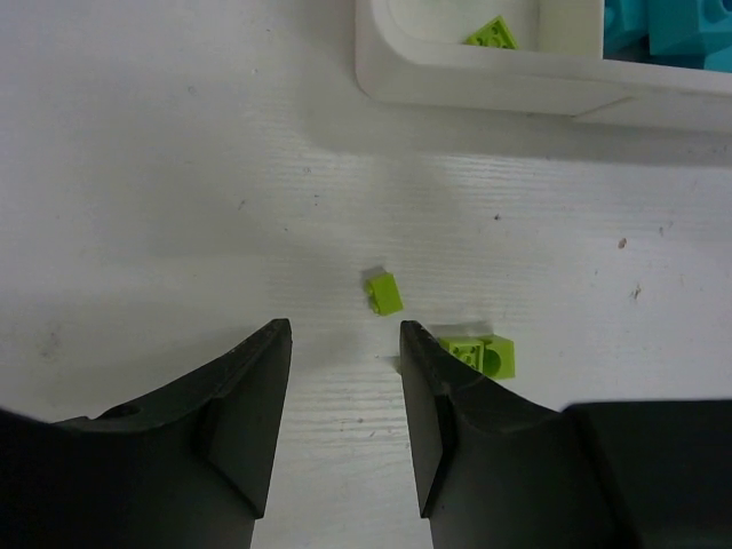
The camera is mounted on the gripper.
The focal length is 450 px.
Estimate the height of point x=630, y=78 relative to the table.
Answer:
63 mm
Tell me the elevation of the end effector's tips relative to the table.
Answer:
37 mm
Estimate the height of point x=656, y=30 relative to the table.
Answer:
43 mm
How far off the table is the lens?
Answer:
181 mm
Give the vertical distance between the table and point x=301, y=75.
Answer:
0 mm
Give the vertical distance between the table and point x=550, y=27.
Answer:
15 mm
